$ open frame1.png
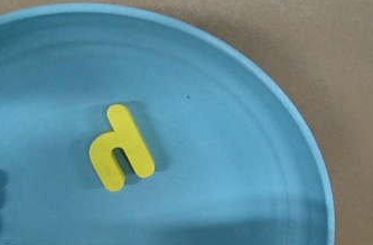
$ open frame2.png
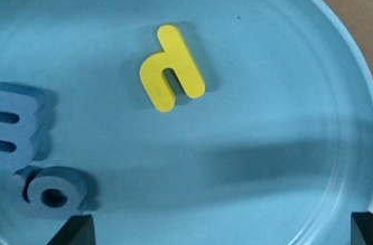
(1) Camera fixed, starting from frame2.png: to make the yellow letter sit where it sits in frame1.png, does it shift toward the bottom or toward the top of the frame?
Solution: toward the bottom
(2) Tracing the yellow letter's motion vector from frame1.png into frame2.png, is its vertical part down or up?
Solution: up
